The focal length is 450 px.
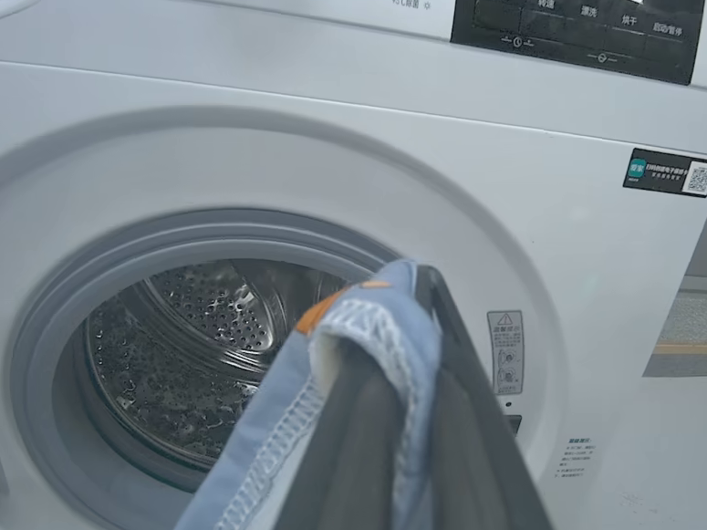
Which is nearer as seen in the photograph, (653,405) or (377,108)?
(377,108)

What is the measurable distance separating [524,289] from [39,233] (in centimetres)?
27.8

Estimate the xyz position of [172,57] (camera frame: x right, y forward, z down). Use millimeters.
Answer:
(-82, 209, -95)

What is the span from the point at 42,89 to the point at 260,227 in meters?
0.12

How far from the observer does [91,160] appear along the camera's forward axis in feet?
0.79

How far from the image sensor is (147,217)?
0.845ft

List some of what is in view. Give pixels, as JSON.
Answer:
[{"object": "cloth", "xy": [418, 348]}]

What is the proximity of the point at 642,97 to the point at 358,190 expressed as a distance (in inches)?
6.77

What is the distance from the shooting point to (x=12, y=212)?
25.1cm

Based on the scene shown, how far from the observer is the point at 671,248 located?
0.27 meters

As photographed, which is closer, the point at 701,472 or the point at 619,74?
the point at 619,74

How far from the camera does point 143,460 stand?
434mm

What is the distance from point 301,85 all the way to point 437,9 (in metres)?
0.08

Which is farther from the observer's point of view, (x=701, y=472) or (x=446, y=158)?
(x=701, y=472)

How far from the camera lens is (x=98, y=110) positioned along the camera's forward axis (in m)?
0.22

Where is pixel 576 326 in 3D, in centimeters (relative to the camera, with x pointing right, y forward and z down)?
(15.0, 28.9, 4.3)

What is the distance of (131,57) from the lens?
0.21 metres

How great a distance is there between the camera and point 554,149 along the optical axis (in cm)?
23.5
